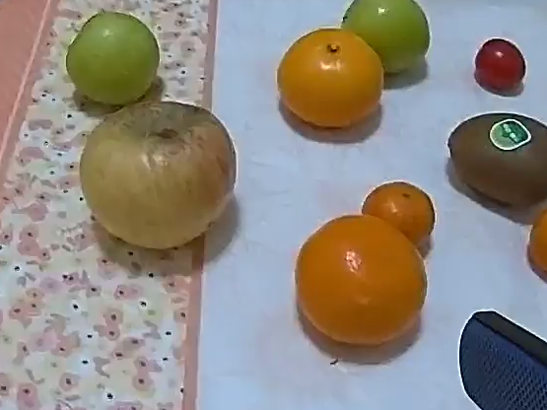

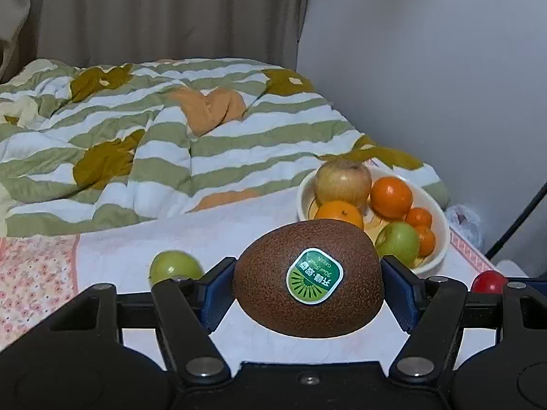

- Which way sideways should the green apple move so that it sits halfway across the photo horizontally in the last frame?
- Left
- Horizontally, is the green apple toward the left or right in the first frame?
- Left
